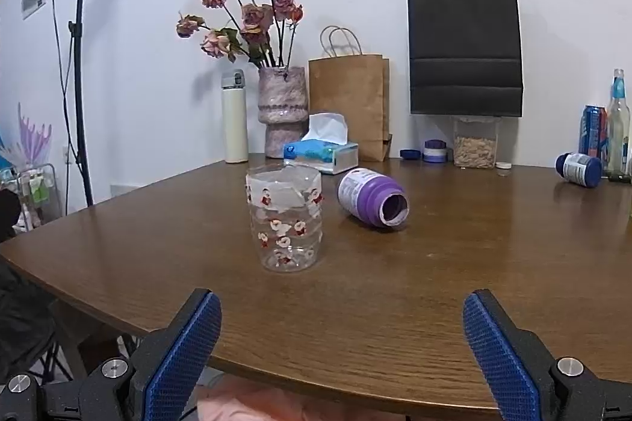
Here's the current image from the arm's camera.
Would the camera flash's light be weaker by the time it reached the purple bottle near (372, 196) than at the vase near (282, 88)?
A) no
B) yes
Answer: A
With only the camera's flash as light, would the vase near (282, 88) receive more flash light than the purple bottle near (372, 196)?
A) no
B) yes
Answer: A
